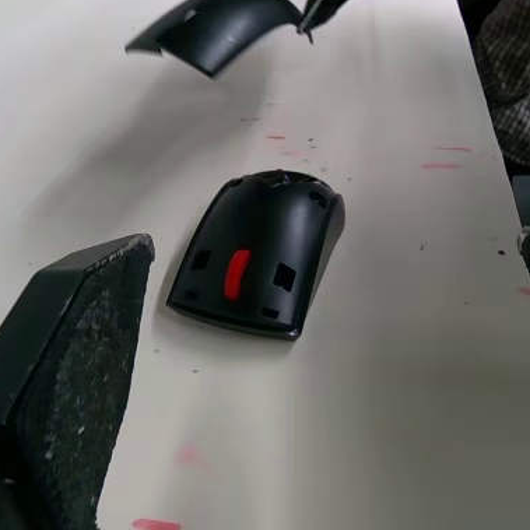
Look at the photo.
1. Teleop here, how wide is the glossy curved mouse cover located at <262, 246> so I can set the jaws (cm)? Format: JSON
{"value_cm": 6}
2. At what distance from the camera does the glossy curved mouse cover located at <262, 246> appear (cm)? Format: JSON
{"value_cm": 23}
